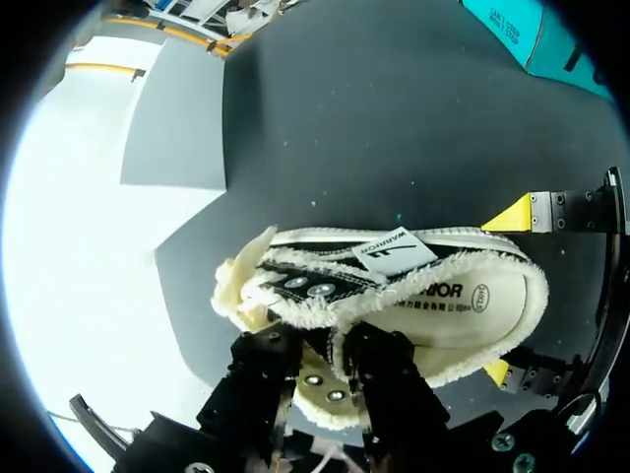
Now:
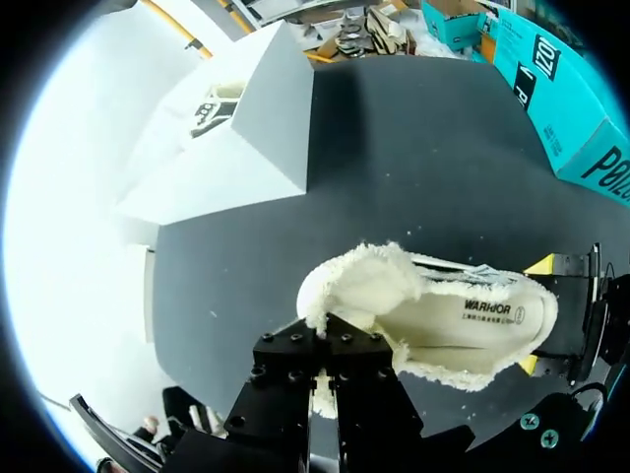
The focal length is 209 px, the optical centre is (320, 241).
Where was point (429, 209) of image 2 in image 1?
[336, 166]
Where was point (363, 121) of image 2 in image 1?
[264, 94]
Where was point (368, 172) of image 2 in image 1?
[271, 148]
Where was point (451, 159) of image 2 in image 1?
[357, 94]
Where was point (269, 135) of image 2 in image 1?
[163, 163]
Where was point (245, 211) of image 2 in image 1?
[196, 219]
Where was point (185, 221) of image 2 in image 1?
[167, 239]
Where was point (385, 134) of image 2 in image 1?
[283, 98]
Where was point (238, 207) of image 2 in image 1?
[192, 217]
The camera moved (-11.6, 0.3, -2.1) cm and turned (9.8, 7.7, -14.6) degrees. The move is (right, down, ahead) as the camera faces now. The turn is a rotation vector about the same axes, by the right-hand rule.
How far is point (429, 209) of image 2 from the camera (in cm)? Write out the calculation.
Same point in image 1: (336, 166)
Lens distortion: too large to triangulate
Estimated depth ≈ 20.2 cm
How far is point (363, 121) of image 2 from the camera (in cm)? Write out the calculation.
Same point in image 1: (264, 94)
Lens distortion: too large to triangulate
Estimated depth ≈ 25.1 cm
